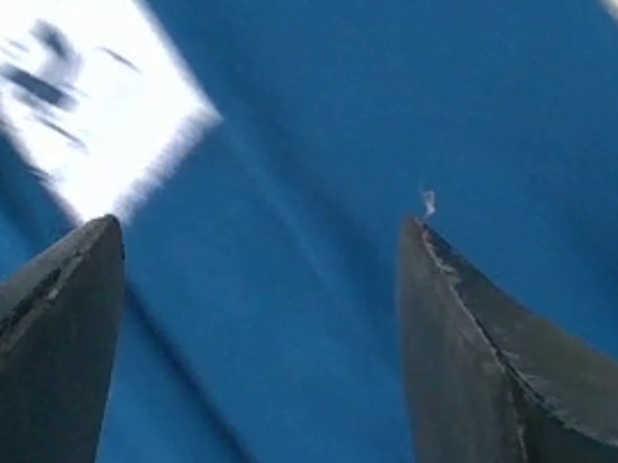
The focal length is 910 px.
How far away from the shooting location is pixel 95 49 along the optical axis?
252mm

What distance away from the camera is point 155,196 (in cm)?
26.3

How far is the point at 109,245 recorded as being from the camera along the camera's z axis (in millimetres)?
139

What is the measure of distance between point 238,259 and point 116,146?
0.048 meters

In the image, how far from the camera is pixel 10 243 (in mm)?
269

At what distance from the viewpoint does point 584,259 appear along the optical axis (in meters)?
0.233

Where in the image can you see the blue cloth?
[501, 90]

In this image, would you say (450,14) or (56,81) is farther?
(56,81)

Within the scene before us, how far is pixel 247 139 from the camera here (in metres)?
0.247

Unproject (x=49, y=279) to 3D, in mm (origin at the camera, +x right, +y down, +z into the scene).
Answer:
(-32, 6, 114)

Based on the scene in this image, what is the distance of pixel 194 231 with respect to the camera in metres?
0.262

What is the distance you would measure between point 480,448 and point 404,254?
0.055 metres

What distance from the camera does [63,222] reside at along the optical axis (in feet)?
0.888

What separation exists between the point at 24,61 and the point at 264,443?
5.24 inches

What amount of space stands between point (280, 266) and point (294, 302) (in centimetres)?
1.1

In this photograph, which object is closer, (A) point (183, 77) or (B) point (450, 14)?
(B) point (450, 14)

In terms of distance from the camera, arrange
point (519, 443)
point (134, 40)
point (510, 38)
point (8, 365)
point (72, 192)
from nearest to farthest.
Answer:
point (519, 443), point (8, 365), point (510, 38), point (134, 40), point (72, 192)

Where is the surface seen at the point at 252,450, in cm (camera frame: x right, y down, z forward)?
(-1.7, 6.5, 27.9)
